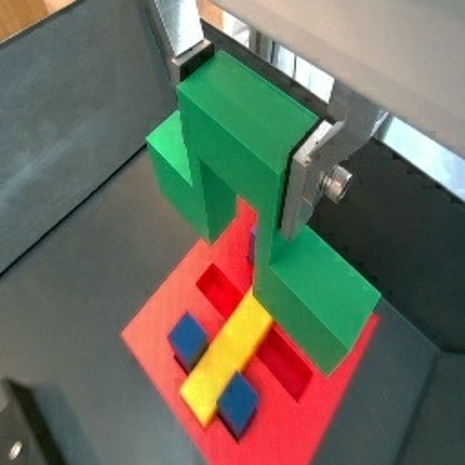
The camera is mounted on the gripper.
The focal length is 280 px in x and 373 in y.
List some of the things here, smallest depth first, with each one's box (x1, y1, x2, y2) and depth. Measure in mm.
blue block: [218, 372, 258, 440]; 266 mm
blue block: [169, 312, 207, 372]; 290 mm
red board: [122, 202, 378, 465]; 315 mm
yellow block: [180, 291, 272, 427]; 318 mm

